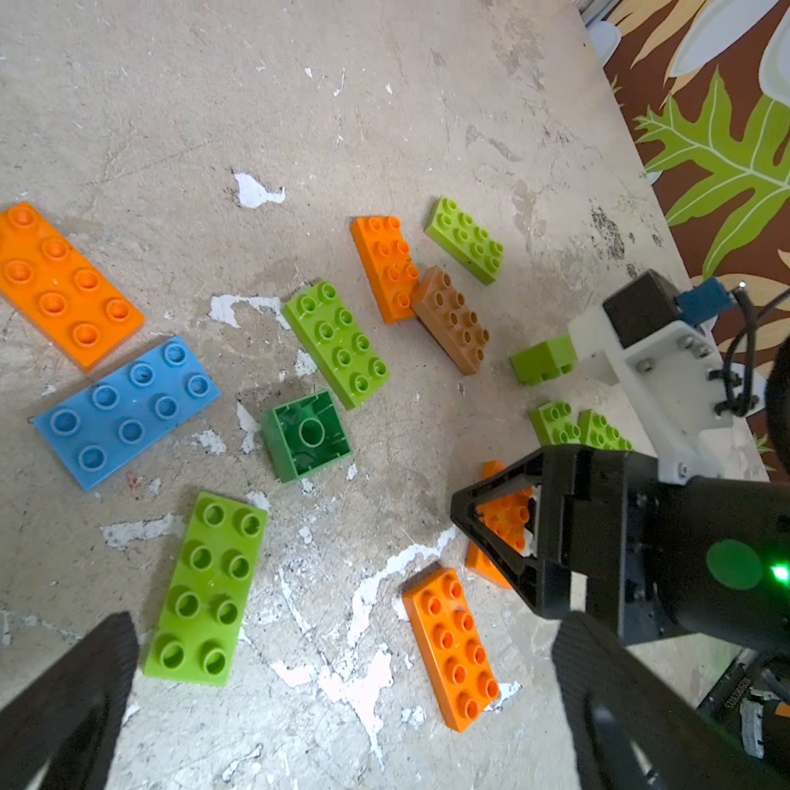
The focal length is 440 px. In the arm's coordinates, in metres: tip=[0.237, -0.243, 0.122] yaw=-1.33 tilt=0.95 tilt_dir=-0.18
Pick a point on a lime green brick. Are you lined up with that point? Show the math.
Lime green brick: at (196, 632)
Spot straight below the gripper: (228, 609)
Error right in the picture: about -0.011 m
Error up in the picture: about -0.007 m
Picture right, in the arm's axes = (cos(yaw), sin(yaw)) = (cos(-1.33), sin(-1.33)) = (0.238, -0.971)
Picture up, in the arm's axes = (-sin(yaw), cos(yaw)) = (0.971, 0.238)
Move = error right * picture right + error up * picture up = -0.011 * (0.238, -0.971) + (-0.007) * (0.971, 0.238) = (-0.009, 0.009) m
Target = tip + move = (0.237, -0.243) + (-0.009, 0.009) = (0.228, -0.234) m
Distance to move = sqrt((-0.009)^2 + 0.009^2) = 0.013 m
Lined up (within 0.02 m)? 0.013 < 0.02, so yes
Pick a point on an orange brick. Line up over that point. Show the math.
Orange brick: at (455, 656)
Spot straight below the gripper: (228, 609)
Error right in the picture: about 0.120 m
Error up in the picture: about -0.024 m
Picture right, in the arm's axes = (cos(yaw), sin(yaw)) = (cos(-1.33), sin(-1.33)) = (0.238, -0.971)
Picture up, in the arm's axes = (-sin(yaw), cos(yaw)) = (0.971, 0.238)
Move = error right * picture right + error up * picture up = 0.120 * (0.238, -0.971) + (-0.024) * (0.971, 0.238) = (0.005, -0.122) m
Target = tip + move = (0.237, -0.243) + (0.005, -0.122) = (0.242, -0.365) m
Distance to move = sqrt(0.005^2 + (-0.122)^2) = 0.122 m
Lined up before the move (within 0.02 m)? 0.122 >= 0.02, so no
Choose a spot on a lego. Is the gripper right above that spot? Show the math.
Lego: at (16, 251)
Spot straight below the gripper: (228, 609)
Error right in the picture: about -0.095 m
Error up in the picture: about 0.123 m
Picture right, in the arm's axes = (cos(yaw), sin(yaw)) = (cos(-1.33), sin(-1.33)) = (0.238, -0.971)
Picture up, in the arm's axes = (-sin(yaw), cos(yaw)) = (0.971, 0.238)
Move = error right * picture right + error up * picture up = -0.095 * (0.238, -0.971) + 0.123 * (0.971, 0.238) = (0.097, 0.122) m
Target = tip + move = (0.237, -0.243) + (0.097, 0.122) = (0.334, -0.121) m
Distance to move = sqrt(0.097^2 + 0.122^2) = 0.156 m
Lined up (within 0.02 m)? 0.156 >= 0.02, so no
